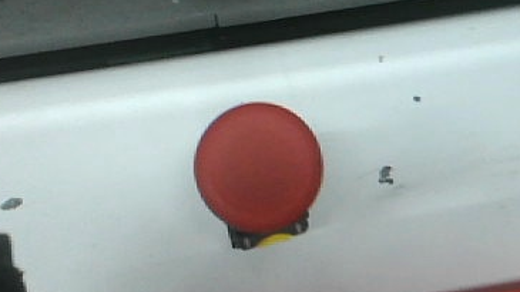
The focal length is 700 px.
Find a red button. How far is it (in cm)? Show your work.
Pixel: (258, 168)
Edge pixels: (213, 122), (304, 213)
Apparent size = √((304 - 213)² + (213 - 122)²) = 129 px
Actual size ≈ 3.9 cm
Distance = focal length · actual size / apparent size = 700 · 3.9 / 129 = 21.2 cm
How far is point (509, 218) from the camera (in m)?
0.281
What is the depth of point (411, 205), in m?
0.280
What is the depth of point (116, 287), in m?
0.266
